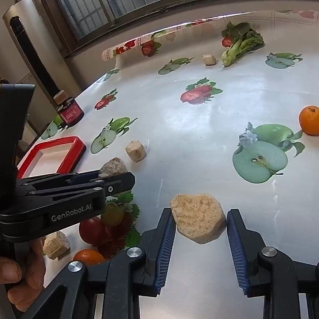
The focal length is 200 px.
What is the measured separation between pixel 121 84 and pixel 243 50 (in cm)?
33.2

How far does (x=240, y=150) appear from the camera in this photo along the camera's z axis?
0.701 feet

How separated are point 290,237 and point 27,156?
21.10 inches

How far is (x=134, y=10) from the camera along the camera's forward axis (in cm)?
130.4

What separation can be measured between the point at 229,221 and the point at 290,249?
0.080 meters

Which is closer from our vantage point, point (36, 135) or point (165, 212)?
point (165, 212)

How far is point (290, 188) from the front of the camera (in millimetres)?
158

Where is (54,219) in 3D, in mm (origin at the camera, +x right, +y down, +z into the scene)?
(-70, 37, 113)

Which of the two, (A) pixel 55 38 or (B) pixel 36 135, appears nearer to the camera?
(A) pixel 55 38

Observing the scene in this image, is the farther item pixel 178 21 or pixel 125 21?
pixel 125 21

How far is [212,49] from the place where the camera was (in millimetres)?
459

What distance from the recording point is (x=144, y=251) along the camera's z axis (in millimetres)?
78

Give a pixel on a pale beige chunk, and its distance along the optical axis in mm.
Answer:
(198, 218), 103 mm

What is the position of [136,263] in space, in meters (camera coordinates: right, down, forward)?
(-0.011, 0.041, 0.072)

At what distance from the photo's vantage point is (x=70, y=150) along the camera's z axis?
32.7cm

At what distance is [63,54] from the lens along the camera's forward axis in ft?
5.909

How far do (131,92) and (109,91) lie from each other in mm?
117

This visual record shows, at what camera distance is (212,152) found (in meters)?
0.230
